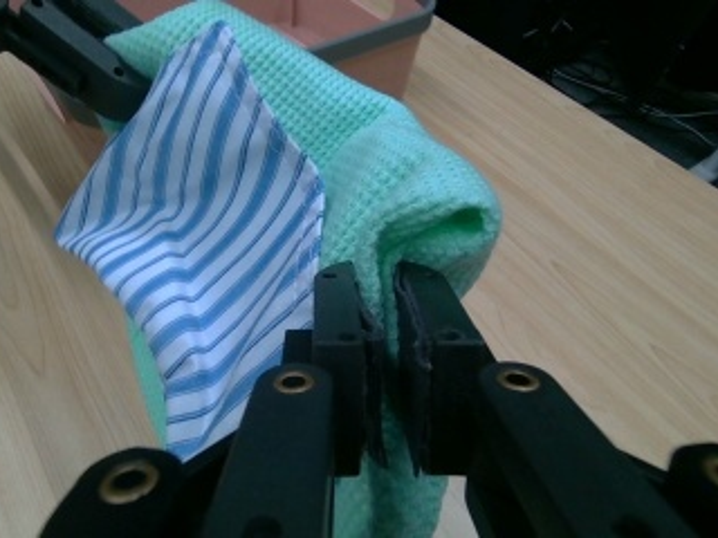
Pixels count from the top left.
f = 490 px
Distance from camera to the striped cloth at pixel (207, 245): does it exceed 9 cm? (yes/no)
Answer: yes
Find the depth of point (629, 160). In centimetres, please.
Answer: ~41.7 cm
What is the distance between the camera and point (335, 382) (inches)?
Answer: ~2.9 in
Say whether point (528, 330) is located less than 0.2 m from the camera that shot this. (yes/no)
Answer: no
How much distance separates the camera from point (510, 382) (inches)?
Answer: ~2.7 in
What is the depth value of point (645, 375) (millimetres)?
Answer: ~289 mm
